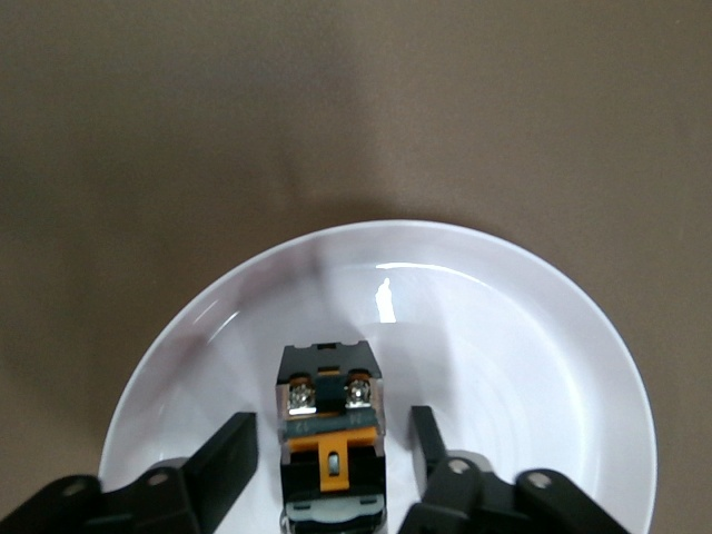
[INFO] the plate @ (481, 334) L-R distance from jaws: 5.3 centimetres to the right
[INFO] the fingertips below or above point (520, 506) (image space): above
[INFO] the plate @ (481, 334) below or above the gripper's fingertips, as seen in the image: above
